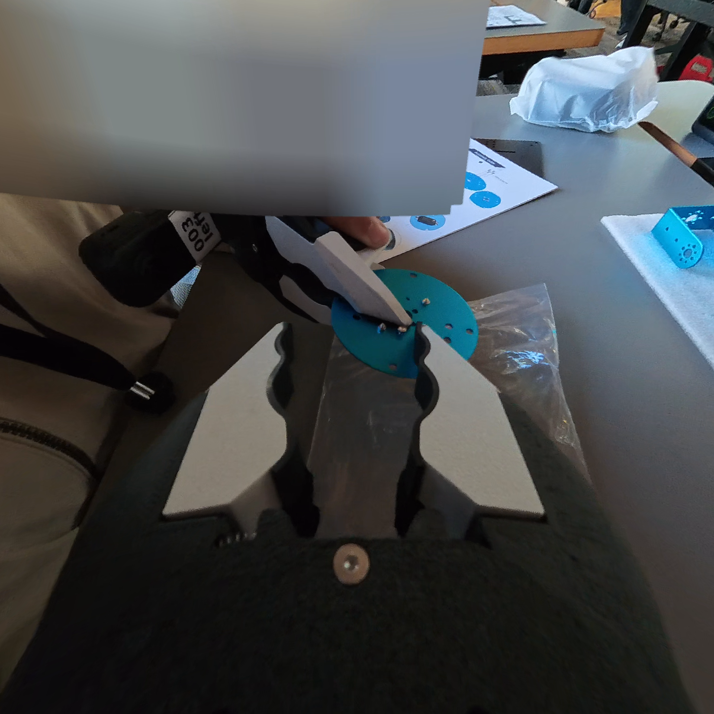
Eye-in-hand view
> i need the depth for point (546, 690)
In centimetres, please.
It's roughly 3.8 cm from the lens.
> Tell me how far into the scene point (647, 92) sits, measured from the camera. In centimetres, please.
I'd estimate 40.0 cm.
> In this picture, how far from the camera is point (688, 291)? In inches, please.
Estimated at 10.1 in.
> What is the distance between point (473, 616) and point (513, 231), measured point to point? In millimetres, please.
Approximately 364 mm.
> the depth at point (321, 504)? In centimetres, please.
About 18.8 cm.
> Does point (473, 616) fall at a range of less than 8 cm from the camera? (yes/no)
Yes
